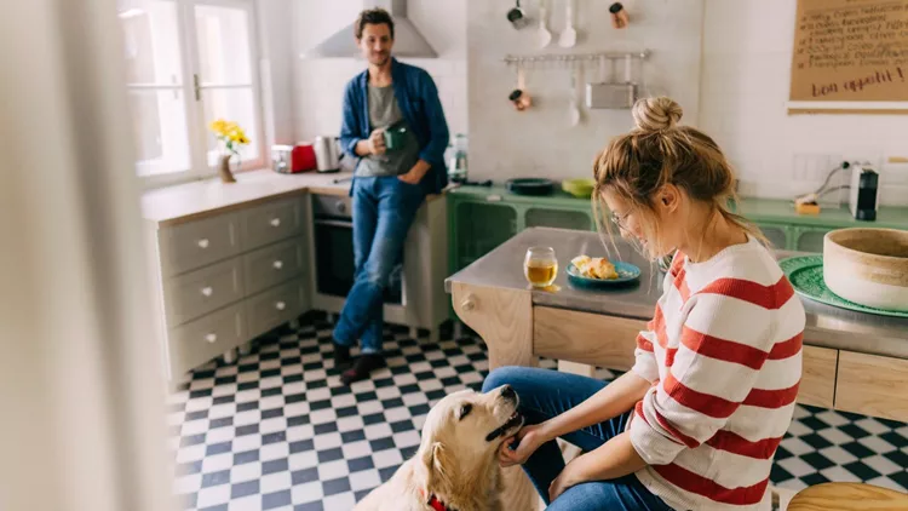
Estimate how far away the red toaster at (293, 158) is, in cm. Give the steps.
Edges: (271, 159), (315, 157)
Real size ~ 28.0 cm
Apparent size = sqrt((315 - 271)**2 + (159 - 157)**2) = 44 px
Focal length ~ 730 px
Depth = focal length * real size / apparent size = 730 * 28.0 / 44 = 464.5 cm
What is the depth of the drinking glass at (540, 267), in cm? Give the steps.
Edges: (540, 246), (540, 288)
Real size ~ 10.7 cm
Apparent size = 288 - 246 = 42 px
Depth = focal length * real size / apparent size = 730 * 10.7 / 42 = 186.0 cm
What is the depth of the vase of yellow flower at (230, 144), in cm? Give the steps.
Edges: (221, 118), (235, 181)
Real size ~ 37.1 cm
Apparent size = sqrt((235 - 221)**2 + (181 - 118)**2) = 65 px
Depth = focal length * real size / apparent size = 730 * 37.1 / 65 = 416.7 cm
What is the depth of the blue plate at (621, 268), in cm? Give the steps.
Edges: (566, 274), (641, 274)
Real size ~ 19.3 cm
Apparent size = 641 - 566 = 75 px
Depth = focal length * real size / apparent size = 730 * 19.3 / 75 = 187.9 cm
